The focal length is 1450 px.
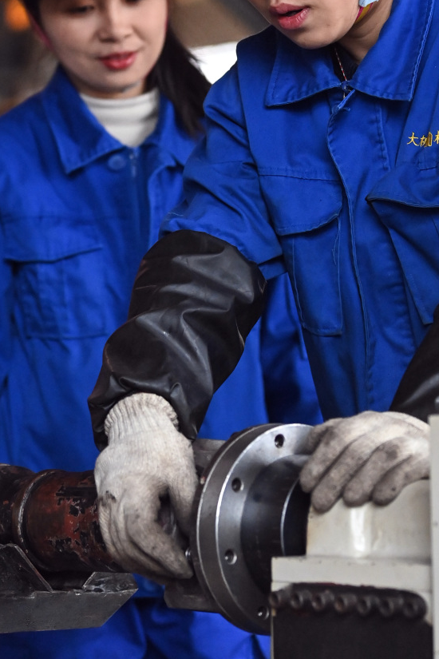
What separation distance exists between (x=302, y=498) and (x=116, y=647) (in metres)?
1.01

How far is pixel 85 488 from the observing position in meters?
1.50

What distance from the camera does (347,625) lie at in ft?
3.76

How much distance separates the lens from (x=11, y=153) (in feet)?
7.51

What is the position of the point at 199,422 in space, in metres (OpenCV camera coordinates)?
(-0.02, 0.10, 1.62)

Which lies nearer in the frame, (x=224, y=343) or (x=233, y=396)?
(x=224, y=343)

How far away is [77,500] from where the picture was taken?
4.89ft

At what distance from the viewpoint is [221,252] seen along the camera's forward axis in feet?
5.48

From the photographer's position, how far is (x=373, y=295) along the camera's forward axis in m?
1.65

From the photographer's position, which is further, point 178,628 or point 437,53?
point 178,628

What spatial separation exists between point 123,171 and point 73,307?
24 centimetres

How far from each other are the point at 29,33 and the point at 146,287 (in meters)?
12.2

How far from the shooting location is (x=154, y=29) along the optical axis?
7.51 feet

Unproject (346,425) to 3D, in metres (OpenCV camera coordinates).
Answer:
(0.11, 0.08, 1.21)

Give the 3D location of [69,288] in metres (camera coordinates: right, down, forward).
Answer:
(-0.23, -0.06, 2.23)

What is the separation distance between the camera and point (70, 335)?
222 centimetres

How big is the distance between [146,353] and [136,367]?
0.06 feet

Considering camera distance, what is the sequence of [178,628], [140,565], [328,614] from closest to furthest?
[328,614]
[140,565]
[178,628]

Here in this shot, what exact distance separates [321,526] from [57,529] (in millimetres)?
395

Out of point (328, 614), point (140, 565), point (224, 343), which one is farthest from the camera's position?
point (224, 343)

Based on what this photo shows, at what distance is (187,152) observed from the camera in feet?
7.55

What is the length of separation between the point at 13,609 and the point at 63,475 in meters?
0.15
